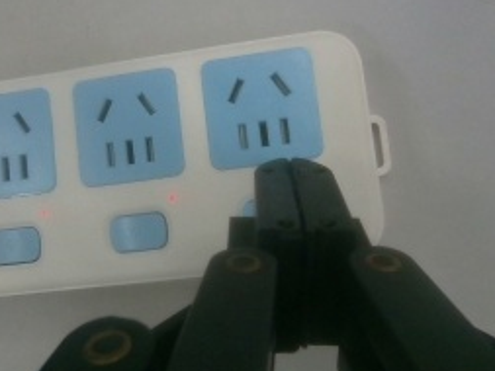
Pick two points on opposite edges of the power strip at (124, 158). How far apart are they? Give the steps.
Physical size ≈ 6.9 cm
Edges: (110, 65), (144, 281)
Size in pixels = sqrt((144 - 110)^2 + (281 - 65)^2) = 219 px
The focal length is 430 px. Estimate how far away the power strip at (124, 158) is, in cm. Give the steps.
Distance from the camera = focal length * physical size / size in pixels = 430 * 6.9 / 219 = 13.5 cm
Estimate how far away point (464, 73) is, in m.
0.15
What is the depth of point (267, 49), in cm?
13.1
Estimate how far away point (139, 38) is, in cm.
16.6
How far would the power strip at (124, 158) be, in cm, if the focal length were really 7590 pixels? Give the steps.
Distance from the camera = focal length * physical size / size in pixels = 7590 * 6.9 / 219 = 239.1 cm
